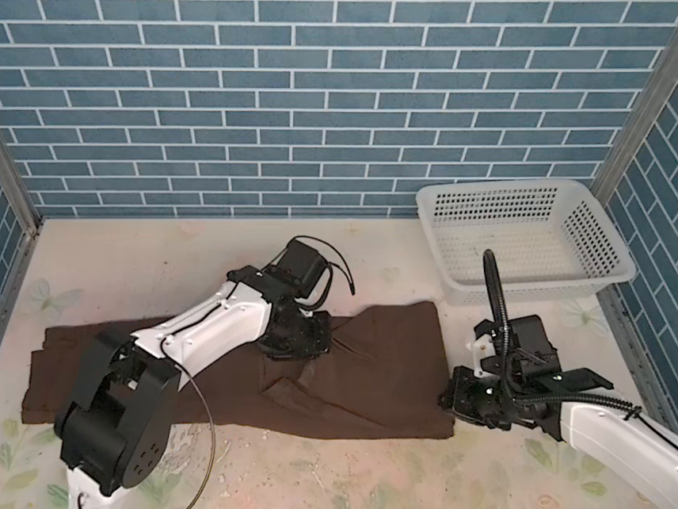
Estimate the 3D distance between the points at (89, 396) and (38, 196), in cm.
82.3
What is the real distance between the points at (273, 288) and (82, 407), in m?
0.269
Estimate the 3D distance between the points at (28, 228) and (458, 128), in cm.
91.7
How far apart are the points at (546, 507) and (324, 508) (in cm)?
33.1
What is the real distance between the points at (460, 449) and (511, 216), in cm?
51.9
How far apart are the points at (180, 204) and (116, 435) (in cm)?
77.9
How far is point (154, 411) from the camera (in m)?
0.517
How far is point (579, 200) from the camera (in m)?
1.157
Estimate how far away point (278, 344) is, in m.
0.826
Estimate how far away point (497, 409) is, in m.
0.753
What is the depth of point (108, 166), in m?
1.170
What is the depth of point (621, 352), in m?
1.044
